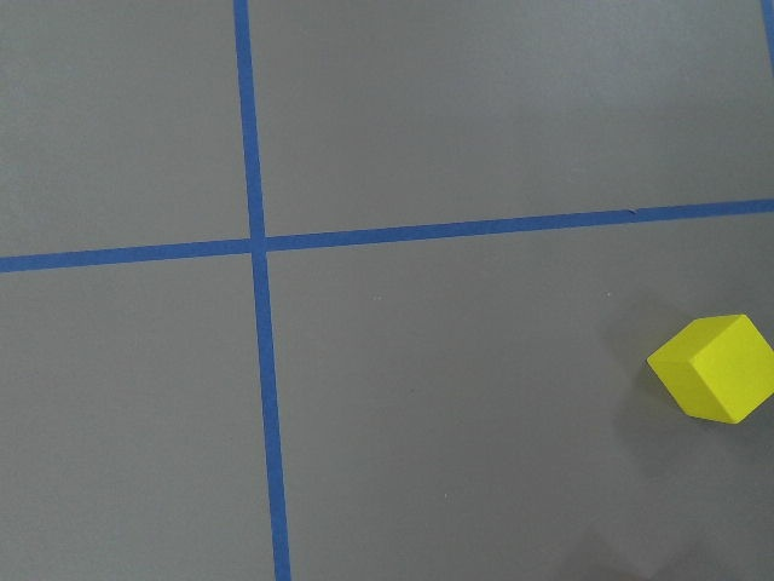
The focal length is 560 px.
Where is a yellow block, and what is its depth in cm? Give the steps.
Position in the image: (716, 366)
Edge pixels: (677, 401), (761, 337)
Span in the image = √((761 − 677)² + (401 − 337)²) = 106 px
Actual span ≈ 6.8 cm
Distance = focal length × actual span / span in the image = 560 × 6.8 / 106 = 35.9 cm
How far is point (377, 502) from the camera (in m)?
0.371
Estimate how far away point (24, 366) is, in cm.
36.1
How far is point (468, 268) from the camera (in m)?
0.392
